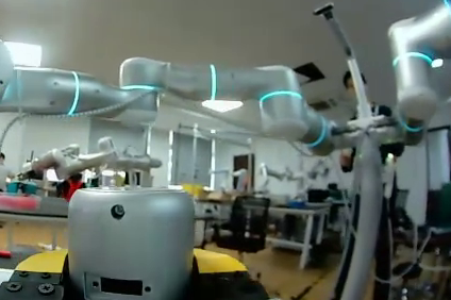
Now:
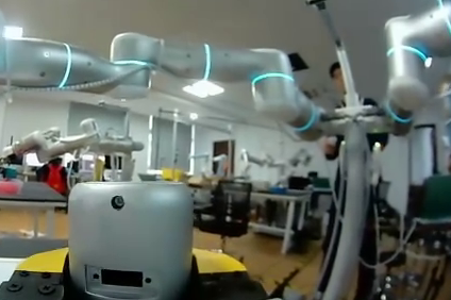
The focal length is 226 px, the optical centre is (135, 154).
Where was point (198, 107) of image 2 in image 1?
[217, 122]
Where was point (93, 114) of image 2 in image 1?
[113, 130]
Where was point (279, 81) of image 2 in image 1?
[286, 99]
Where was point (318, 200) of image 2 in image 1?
[338, 212]
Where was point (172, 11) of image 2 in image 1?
[187, 26]
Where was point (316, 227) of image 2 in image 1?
[336, 240]
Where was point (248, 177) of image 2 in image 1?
[267, 191]
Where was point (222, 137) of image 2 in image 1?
[242, 151]
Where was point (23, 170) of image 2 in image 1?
[44, 185]
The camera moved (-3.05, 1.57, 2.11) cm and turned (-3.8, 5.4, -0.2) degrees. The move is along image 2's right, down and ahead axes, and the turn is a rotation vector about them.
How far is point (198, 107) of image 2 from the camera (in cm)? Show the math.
In image 1: (217, 122)
Lens distortion: too large to triangulate
Depth by eye ≈ 476.1 cm
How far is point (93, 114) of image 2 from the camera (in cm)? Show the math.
In image 1: (113, 130)
Lens distortion: small
With the camera's turn undone = (113, 130) rotated by (3.8, -5.4, 0.2) degrees = (91, 114)
Disparity in x = 91 - 93 = -2 px, too small to triangulate
Depth by eye ≈ 465.6 cm
